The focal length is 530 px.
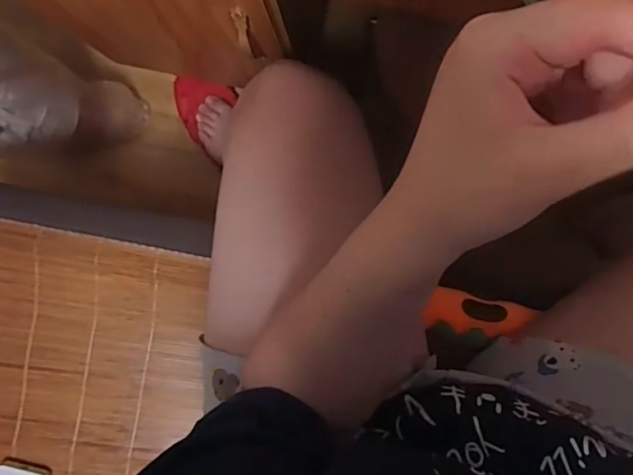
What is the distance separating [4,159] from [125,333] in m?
0.402

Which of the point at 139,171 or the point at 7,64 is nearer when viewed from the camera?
the point at 7,64

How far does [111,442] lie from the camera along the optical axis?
25.30 inches

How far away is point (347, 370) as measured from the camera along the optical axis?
33.8 cm

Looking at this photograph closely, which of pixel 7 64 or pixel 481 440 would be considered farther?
pixel 7 64

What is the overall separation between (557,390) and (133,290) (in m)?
0.461

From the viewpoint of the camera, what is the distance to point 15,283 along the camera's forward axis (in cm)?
61.7

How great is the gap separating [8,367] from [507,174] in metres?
0.649

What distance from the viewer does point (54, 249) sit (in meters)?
0.627

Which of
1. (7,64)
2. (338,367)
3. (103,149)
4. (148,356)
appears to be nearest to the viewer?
(338,367)

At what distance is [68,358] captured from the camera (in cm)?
65.8

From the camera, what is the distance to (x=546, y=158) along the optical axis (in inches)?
7.25

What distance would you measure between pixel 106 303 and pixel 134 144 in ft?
1.660

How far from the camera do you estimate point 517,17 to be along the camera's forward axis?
0.181m

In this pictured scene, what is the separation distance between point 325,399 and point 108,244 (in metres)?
0.354

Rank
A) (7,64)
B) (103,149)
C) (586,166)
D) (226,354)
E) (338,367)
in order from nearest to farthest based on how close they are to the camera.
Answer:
(586,166), (338,367), (226,354), (7,64), (103,149)

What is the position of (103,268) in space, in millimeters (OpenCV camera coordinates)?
(-226, 36, 605)

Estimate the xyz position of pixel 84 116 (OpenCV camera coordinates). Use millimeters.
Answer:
(-370, -191, 937)

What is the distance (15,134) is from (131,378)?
0.362 metres

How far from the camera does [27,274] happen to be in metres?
0.619

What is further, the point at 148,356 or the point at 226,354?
the point at 148,356

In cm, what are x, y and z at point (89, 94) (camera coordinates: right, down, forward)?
(-36.0, -22.6, 93.6)

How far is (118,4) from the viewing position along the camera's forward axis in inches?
33.16
